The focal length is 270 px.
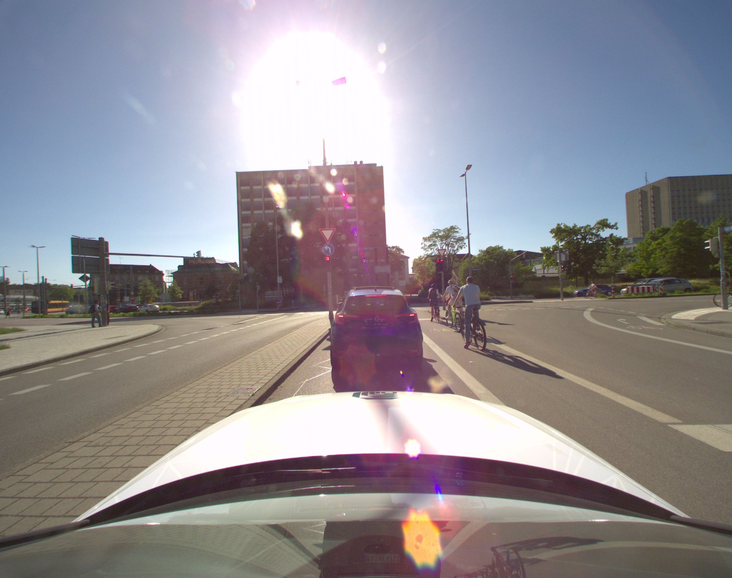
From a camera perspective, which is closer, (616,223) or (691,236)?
(616,223)

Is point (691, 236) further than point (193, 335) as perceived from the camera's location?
Yes

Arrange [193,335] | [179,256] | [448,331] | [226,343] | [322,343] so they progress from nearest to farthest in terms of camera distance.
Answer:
[322,343], [226,343], [448,331], [193,335], [179,256]

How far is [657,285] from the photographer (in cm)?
2314

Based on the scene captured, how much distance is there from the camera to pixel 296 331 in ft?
31.3

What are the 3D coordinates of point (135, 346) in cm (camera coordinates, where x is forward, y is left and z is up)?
(917, 789, -196)

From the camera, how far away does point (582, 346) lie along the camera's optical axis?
22.4 ft

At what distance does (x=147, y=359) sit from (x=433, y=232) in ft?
215

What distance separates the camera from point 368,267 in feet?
262

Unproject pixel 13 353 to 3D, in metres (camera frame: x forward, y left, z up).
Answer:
(9.17, 11.98, -2.19)

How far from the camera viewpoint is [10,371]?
21.0 ft

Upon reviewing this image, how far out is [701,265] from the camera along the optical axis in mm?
44625

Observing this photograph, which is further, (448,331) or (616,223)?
(616,223)

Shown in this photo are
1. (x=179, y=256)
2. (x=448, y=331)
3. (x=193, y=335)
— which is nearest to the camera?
(x=448, y=331)

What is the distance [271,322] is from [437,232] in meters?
57.2

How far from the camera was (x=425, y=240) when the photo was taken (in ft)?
227

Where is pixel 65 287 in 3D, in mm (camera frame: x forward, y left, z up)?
(56053, 62551, -81)

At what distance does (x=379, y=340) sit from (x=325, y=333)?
4344 mm

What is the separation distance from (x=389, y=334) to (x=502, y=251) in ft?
140

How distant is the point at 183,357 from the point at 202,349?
0.91m

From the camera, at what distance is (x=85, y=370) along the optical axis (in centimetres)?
621

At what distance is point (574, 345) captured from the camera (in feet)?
22.8

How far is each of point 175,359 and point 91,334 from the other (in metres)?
12.3
